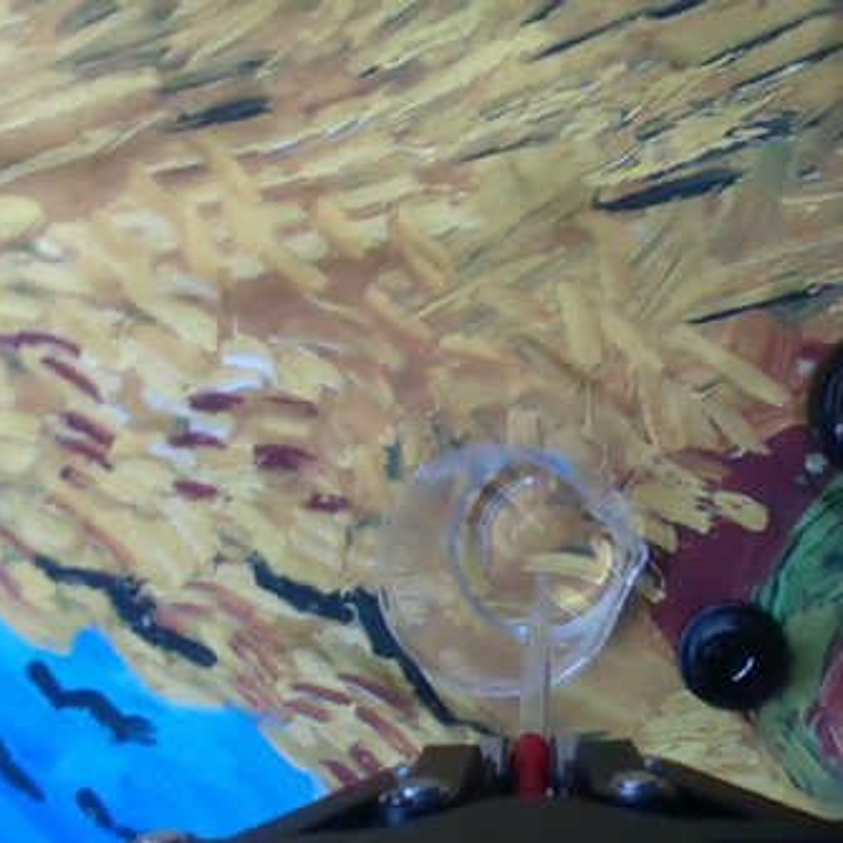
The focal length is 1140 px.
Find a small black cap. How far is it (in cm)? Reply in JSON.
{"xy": [733, 657], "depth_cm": 45.5}
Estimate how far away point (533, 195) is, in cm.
48.3
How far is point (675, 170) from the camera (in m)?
0.475
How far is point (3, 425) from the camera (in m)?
0.519
